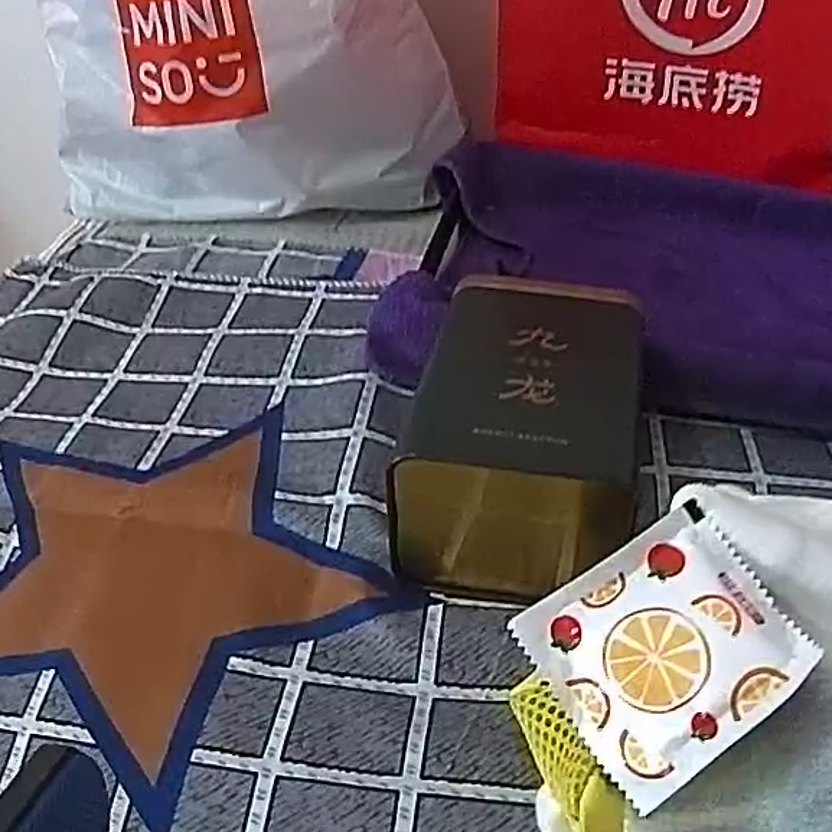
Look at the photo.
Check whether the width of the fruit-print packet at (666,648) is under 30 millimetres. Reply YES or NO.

NO.

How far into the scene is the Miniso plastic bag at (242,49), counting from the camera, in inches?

16.2

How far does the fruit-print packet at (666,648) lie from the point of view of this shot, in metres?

0.223

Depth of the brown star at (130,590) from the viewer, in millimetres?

305

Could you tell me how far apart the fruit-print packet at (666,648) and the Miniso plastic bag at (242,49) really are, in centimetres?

37.7

